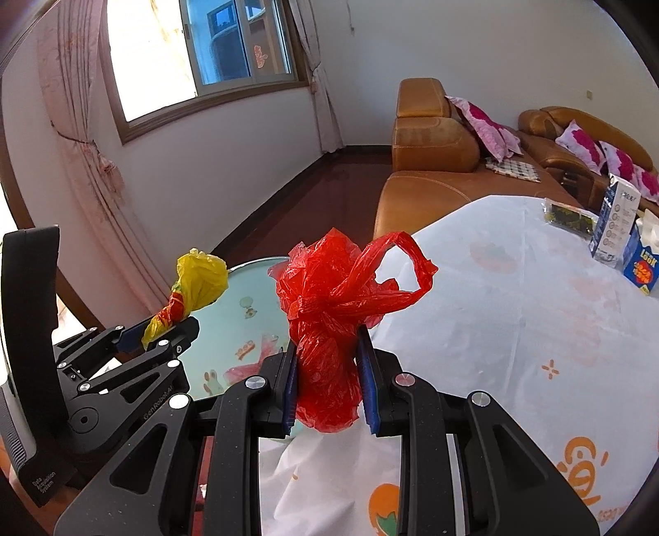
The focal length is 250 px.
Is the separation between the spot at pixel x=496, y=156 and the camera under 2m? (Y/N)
Y.
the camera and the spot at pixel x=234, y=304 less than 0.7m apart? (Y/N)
Y.
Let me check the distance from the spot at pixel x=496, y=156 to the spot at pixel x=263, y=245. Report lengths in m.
1.479m.
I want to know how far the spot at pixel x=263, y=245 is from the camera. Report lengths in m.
1.522m.
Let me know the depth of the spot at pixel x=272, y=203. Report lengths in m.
1.792m.
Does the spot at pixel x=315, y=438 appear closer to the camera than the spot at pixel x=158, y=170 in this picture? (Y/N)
Y.
